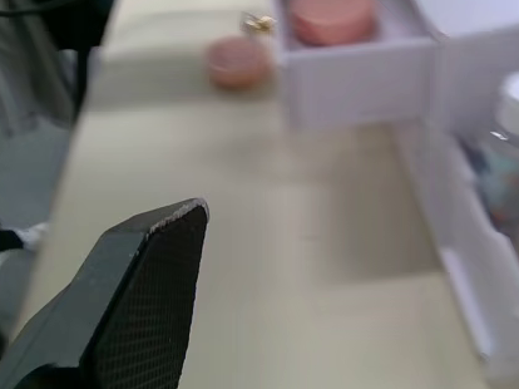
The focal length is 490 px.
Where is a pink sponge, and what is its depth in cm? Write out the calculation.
Location: (331, 11)
Endpoints: (290, 13), (374, 13)
Size in the image = 374 - 290 = 84 px
True size: about 5.7 cm
Depth = focal length * true size / size in the image = 490 * 5.7 / 84 = 33.2 cm
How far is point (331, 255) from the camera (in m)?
0.310
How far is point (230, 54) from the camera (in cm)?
43.8
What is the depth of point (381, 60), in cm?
25.8
